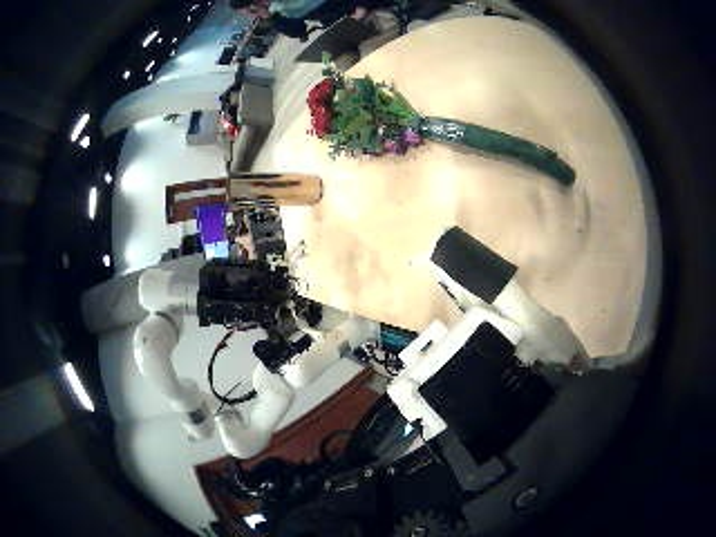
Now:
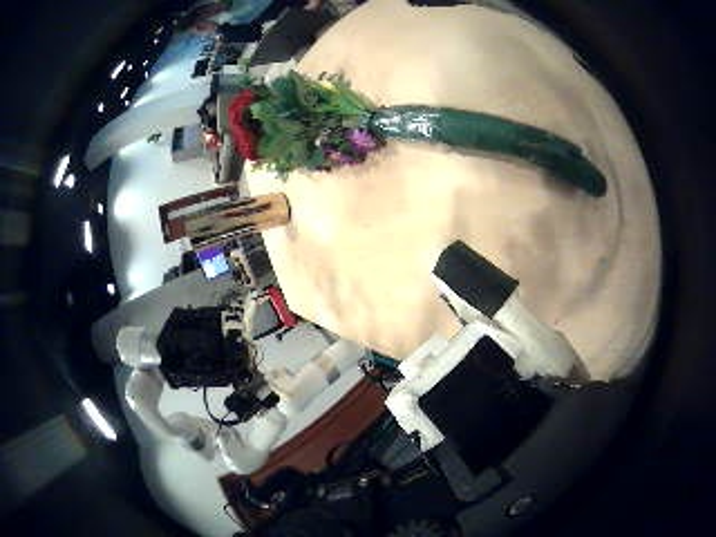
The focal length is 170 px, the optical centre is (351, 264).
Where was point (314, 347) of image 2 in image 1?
hidden
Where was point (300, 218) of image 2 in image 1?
[331, 198]
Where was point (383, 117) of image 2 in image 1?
[430, 123]
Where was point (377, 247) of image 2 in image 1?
[407, 222]
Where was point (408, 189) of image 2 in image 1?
[438, 177]
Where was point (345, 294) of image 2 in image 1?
[368, 269]
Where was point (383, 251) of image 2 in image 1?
[412, 226]
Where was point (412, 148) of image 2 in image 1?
[444, 149]
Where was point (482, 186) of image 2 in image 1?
[491, 183]
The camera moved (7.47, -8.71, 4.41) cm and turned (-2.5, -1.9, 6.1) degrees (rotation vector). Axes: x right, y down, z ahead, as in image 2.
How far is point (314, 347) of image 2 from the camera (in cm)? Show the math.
Match in image 1: hidden, so can't triangulate
Depth ~ 202.1 cm
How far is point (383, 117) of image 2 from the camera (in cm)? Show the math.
Match in image 1: (430, 123)
Lens distortion: too large to triangulate
Depth ~ 15.0 cm
